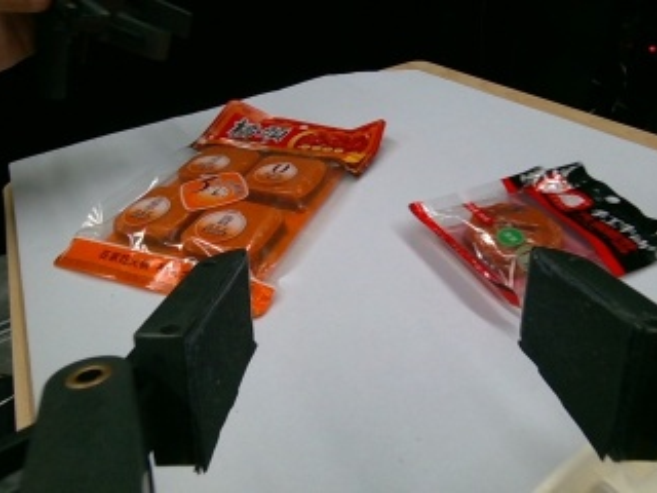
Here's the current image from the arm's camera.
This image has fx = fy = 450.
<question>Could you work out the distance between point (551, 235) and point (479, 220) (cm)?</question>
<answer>approximately 4.6 centimetres</answer>
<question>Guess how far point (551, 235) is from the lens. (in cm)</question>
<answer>approximately 28.3 centimetres</answer>
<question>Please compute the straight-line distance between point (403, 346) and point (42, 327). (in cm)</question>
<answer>approximately 22.8 centimetres</answer>
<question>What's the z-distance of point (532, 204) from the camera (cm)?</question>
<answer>approximately 31.2 centimetres</answer>
